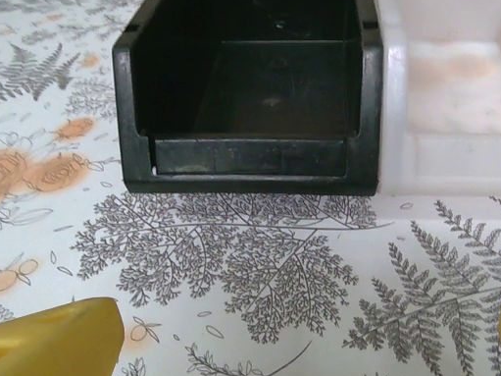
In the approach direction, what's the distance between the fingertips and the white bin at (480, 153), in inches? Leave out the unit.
3.9
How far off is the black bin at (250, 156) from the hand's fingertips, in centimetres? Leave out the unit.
9.8
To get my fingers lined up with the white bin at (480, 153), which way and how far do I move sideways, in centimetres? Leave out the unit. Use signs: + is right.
+8.4
